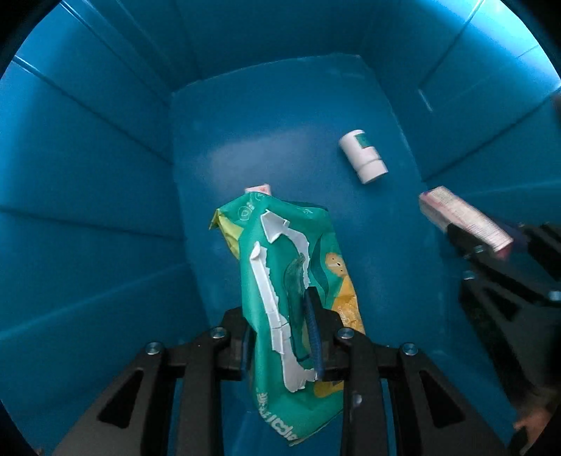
How far is pixel (404, 172) from me, looking through this camera? Report lengths in centimeters. Answer in JSON. -> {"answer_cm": 22.2}
Identify whichever of pixel (300, 86) and pixel (331, 267) lies farther from the camera. Answer in JSON. -> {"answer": "pixel (300, 86)"}
I want to know how far pixel (331, 267) is from pixel (178, 130). Report lengths in centimeters. Answer in JSON. -> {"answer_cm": 25.1}
whether pixel (324, 286) is farther from the viewer than pixel (178, 130)
Answer in JSON. -> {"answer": false}
